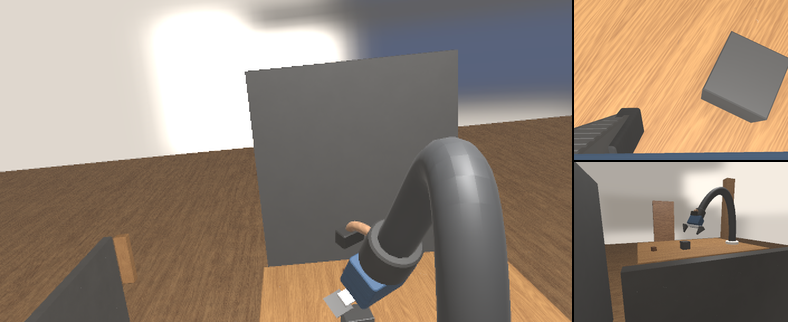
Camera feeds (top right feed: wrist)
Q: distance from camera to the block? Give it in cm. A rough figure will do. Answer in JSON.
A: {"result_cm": 16}
